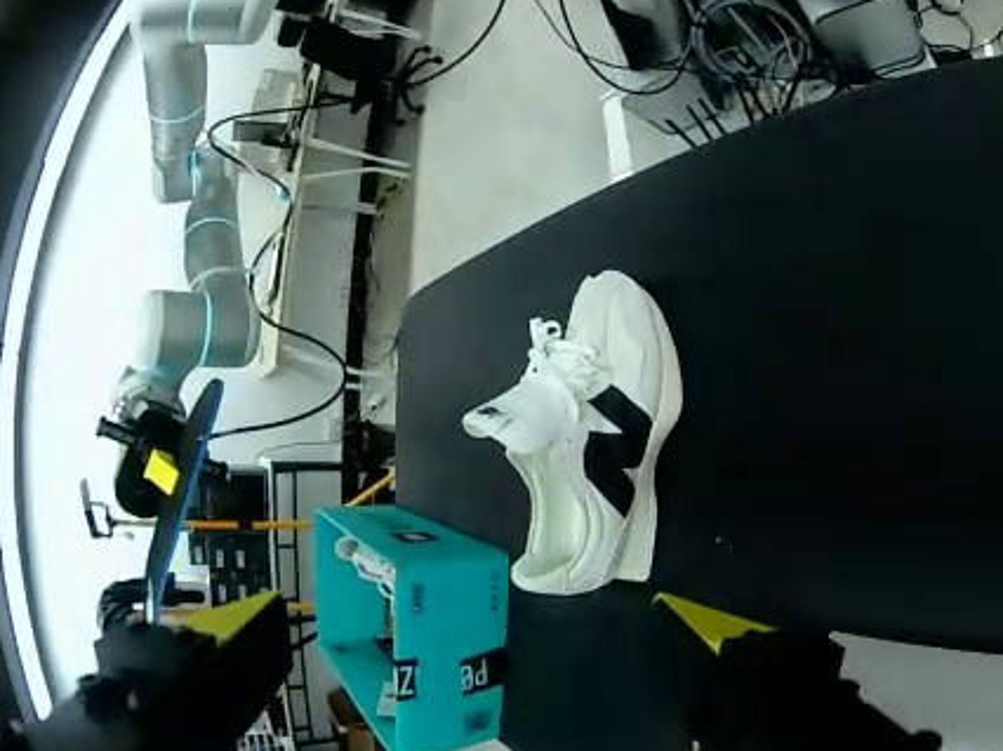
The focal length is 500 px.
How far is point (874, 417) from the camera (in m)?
0.247
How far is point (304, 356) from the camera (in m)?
3.200
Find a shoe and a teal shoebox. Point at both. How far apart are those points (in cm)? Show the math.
Shoe: pixel (585, 422), depth ≈ 39.2 cm
Teal shoebox: pixel (417, 653), depth ≈ 54.3 cm
Gap in the image plane ≈ 31.0 cm
Depth gap = 54.3 − 39.2 = 15.1 cm
Total distance = √(gap in the image plane² + depth gap²) = √(31.0² + 15.1²) = 34.5 cm
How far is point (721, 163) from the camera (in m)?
0.346
